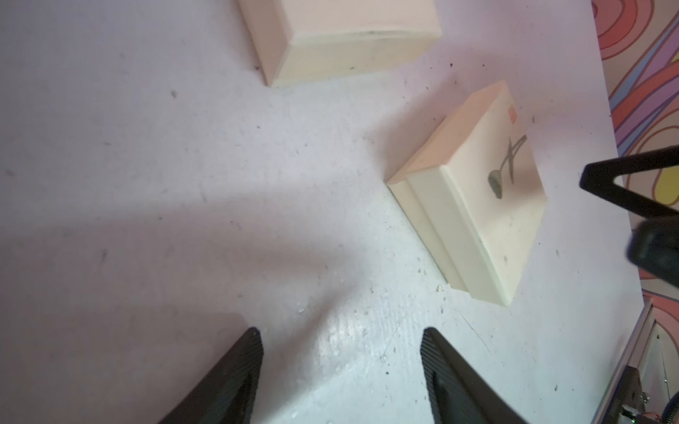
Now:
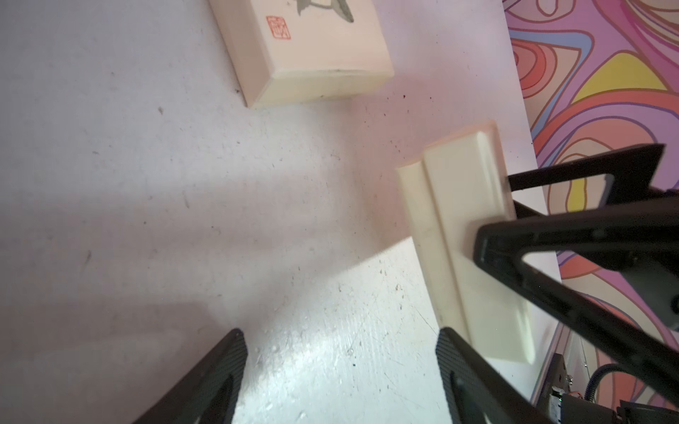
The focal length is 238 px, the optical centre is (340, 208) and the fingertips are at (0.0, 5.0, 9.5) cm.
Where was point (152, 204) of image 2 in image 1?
[168, 198]
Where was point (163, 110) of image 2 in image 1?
[177, 93]
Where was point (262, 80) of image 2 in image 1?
[280, 50]
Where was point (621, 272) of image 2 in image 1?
out of view
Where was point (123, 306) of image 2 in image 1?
[141, 306]
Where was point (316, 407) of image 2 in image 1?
[344, 417]
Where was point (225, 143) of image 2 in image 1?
[244, 128]
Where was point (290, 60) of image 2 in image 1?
[311, 22]
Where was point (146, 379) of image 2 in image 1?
[166, 382]
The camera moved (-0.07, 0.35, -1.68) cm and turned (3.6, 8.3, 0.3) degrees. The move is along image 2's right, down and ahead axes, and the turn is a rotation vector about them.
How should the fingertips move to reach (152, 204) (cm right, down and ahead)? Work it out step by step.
In image 1: (168, 198)
Lens distortion: small
Without the rotation = (168, 198) rotated by (-3.6, -8.3, -0.3) degrees = (109, 214)
Disparity in x = 109 − 152 = -43 px
Pixels from centre = 109 − 340 = -231 px
Depth = (focal length × move right − pixels from centre × move ahead) ÷ disparity = (238 × (-0.07) − (-231) × (-1.68)) ÷ (-43) = (-16.66 − 388.08) ÷ (-43) = -404.74 ÷ (-43) = 9.4 cm
Right of the camera = (x − centre x) × depth ÷ focal length = (152 − 340) × 9.4 ÷ 238 = -7.4 cm
Down from the camera = (y − centre y) × depth ÷ focal length = (204 − 208) × 9.4 ÷ 238 = -0.2 cm
From the fingertips = (right, down, depth) − fingertips = (-7.4, -0.2, 9.4) − (0.0, 5.0, 9.5) = (-7.4, -5.2, -0.1) cm
If I closed now, would that point be between the fingertips? no
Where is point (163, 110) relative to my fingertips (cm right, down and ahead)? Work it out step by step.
In image 1: (177, 93)
Lens distortion: small
Without the rotation = (177, 93) rotated by (-3.6, -8.3, -0.3) degrees = (126, 99)
Disparity in x = 126 − 163 = -37 px
Pixels from centre = 126 − 340 = -214 px
Depth = (focal length × move right − pixels from centre × move ahead) ÷ disparity = (238 × (-0.07) − (-214) × (-1.68)) ÷ (-37) = (-16.66 − 359.52) ÷ (-37) = -376.18 ÷ (-37) = 10.2 cm
Right of the camera ≈ -7.6 cm
Down from the camera ≈ -4.0 cm
From the fingertips = (right, down, depth) − fingertips = (-7.6, -4.0, 10.2) − (0.0, 5.0, 9.5) = (-7.6, -9.0, 0.7) cm
If I closed now, would that point be between the fingertips? no
